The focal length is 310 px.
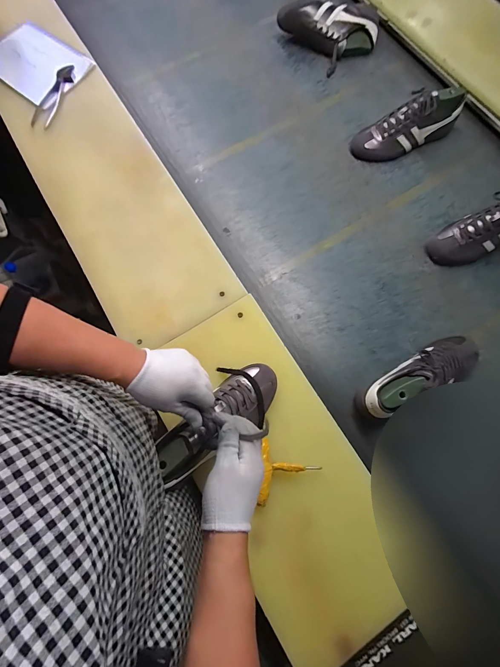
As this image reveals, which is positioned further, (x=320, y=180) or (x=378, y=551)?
(x=320, y=180)

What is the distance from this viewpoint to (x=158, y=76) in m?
0.888

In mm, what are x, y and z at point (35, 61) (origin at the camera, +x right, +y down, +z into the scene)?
(-583, -738, 830)

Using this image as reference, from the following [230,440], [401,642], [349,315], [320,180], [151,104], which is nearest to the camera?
[230,440]

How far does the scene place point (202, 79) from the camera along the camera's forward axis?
2.849 feet

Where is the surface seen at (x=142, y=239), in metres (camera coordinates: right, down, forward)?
(-0.240, -0.211, 0.685)

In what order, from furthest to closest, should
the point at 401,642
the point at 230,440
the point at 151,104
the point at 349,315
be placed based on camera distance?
the point at 151,104 → the point at 349,315 → the point at 401,642 → the point at 230,440

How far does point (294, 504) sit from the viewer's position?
0.552 meters

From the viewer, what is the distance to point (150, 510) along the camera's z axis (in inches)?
13.12

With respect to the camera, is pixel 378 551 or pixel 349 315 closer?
pixel 378 551

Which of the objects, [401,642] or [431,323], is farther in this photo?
[431,323]

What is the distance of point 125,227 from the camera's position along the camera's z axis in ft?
2.282

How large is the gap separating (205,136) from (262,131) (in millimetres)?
149

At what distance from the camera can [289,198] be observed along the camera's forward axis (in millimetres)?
765

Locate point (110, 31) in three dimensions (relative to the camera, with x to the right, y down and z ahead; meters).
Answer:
(-0.465, -1.007, 1.021)

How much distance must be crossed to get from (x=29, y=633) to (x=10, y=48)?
1.302 metres

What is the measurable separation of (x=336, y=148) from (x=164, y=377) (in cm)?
75.5

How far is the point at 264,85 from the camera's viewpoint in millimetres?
844

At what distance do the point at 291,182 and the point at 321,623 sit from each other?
883 millimetres

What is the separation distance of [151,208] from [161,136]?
26.9 cm

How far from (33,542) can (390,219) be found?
0.836 m

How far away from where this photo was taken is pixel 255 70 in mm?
859

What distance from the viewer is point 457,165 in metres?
0.788
